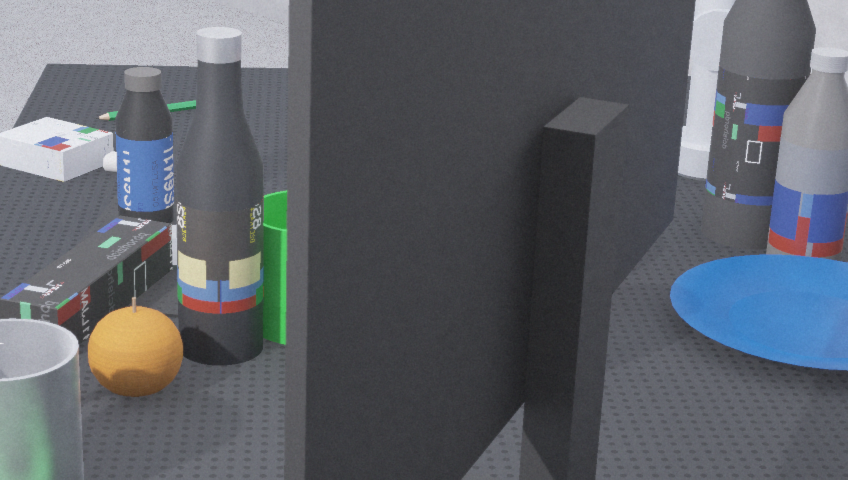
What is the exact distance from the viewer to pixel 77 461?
3.111 feet

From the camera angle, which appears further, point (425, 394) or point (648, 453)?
point (648, 453)

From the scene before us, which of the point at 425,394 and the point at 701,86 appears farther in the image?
the point at 701,86

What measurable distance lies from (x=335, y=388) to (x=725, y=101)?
33.34 inches

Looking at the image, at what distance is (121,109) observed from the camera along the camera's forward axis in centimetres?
134.2

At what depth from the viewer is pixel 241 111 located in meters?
1.094

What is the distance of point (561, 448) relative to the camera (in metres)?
0.802

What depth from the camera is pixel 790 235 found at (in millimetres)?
1333

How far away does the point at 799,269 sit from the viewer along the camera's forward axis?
1313 mm

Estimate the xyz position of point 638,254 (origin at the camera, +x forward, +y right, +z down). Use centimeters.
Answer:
(98.3, 13.0, 0.9)

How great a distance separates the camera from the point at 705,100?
1.531 meters

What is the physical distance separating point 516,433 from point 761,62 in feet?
1.433

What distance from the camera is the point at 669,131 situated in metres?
1.002

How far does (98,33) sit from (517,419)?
167.71 inches

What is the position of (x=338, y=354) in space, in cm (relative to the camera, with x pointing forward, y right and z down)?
(57.4, -3.0, 4.1)

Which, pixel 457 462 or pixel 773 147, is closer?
pixel 457 462

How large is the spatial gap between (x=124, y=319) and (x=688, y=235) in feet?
1.805
